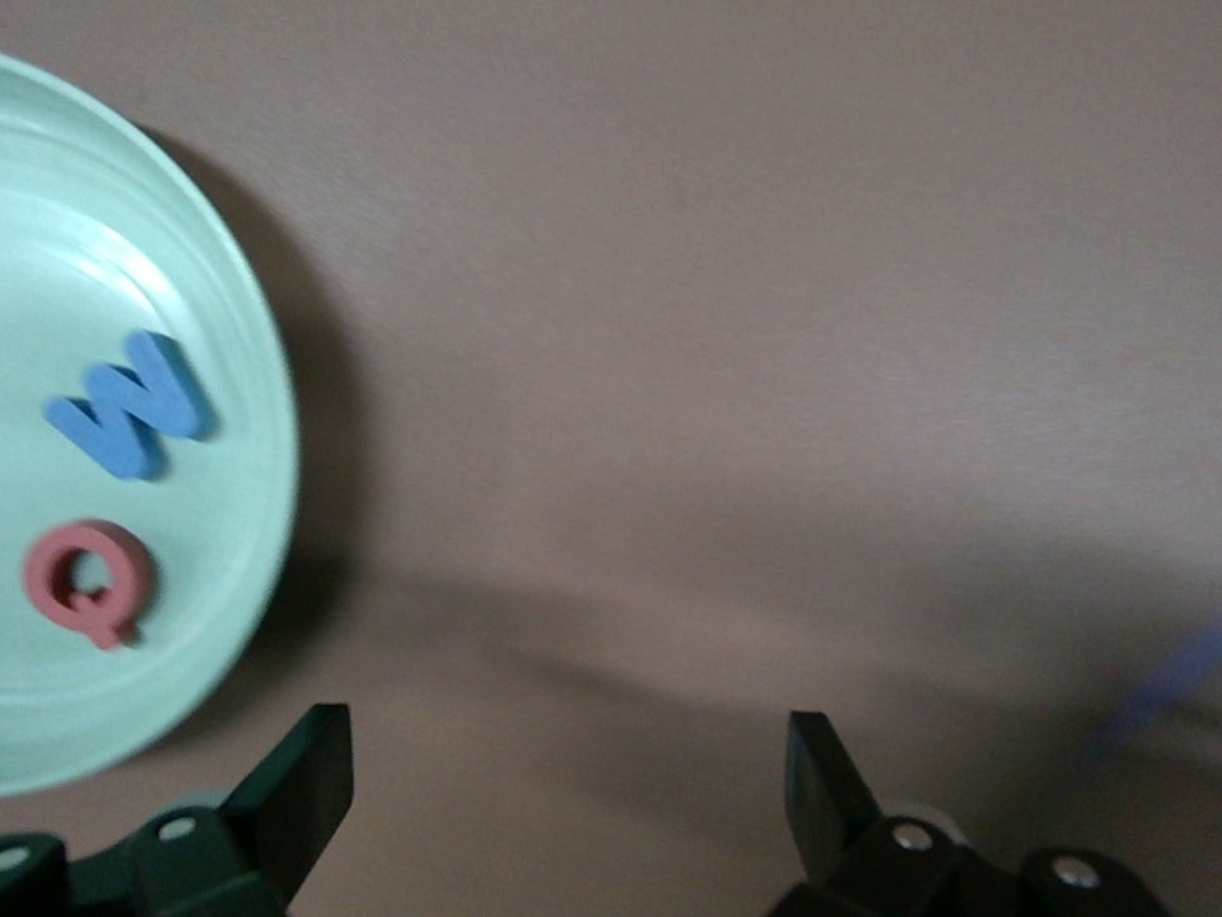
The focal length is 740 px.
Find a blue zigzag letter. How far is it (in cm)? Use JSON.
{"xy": [149, 400], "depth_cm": 20.5}
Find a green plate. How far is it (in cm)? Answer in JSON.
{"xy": [117, 249], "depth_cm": 20.8}
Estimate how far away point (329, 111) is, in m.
0.21
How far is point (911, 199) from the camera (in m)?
0.21
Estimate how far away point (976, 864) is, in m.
0.10
